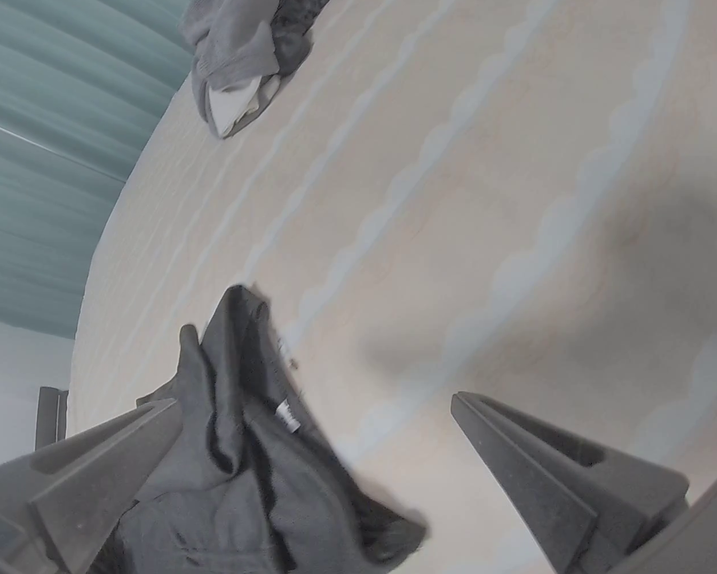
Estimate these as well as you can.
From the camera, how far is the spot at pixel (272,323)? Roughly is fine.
19 cm, roughly.
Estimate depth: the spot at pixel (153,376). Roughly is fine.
About 30 cm from the camera.
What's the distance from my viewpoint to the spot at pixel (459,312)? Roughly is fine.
Depth: 12 cm.
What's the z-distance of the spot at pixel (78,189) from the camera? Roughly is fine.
It's 113 cm away.
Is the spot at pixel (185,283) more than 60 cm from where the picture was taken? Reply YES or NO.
NO
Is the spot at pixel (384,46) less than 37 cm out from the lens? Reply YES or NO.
YES
